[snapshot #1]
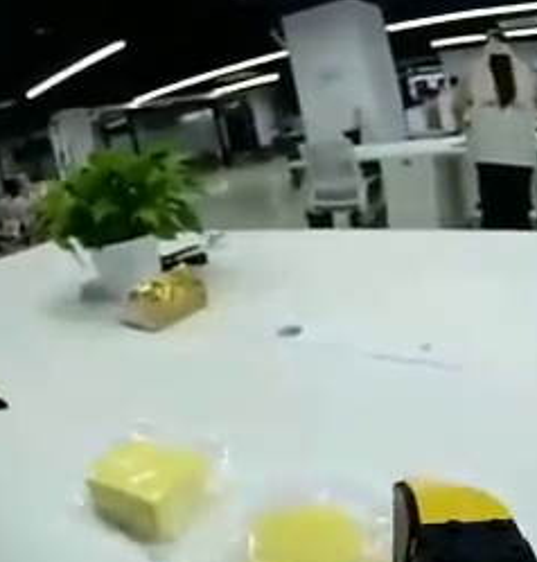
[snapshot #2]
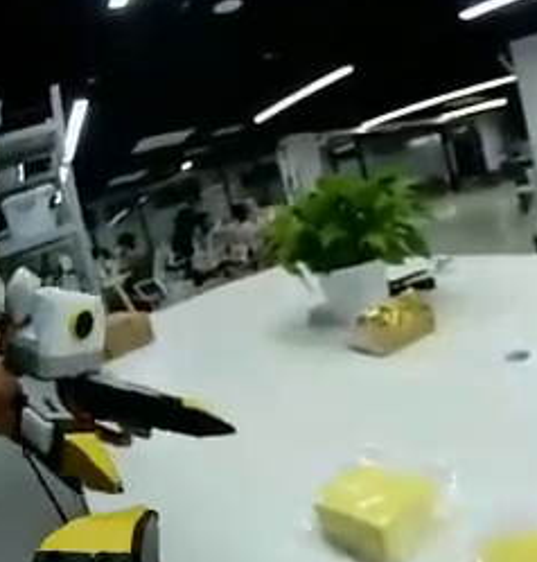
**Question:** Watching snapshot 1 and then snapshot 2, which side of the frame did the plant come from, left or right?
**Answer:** left

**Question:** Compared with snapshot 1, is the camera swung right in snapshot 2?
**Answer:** no

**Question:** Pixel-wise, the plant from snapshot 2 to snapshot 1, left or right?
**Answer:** left

